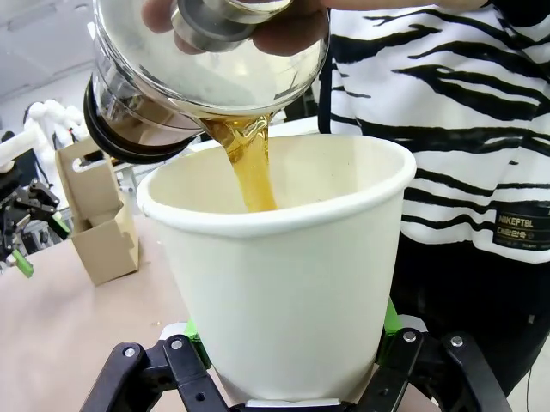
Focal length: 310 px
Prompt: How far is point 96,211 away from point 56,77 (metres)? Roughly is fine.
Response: 6.38

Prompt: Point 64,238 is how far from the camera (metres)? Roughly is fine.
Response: 0.39

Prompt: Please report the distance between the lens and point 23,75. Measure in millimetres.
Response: 3573

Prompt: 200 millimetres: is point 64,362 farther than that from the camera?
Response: yes

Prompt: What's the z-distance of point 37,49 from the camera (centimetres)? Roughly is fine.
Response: 287

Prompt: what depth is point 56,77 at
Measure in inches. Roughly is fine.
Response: 185

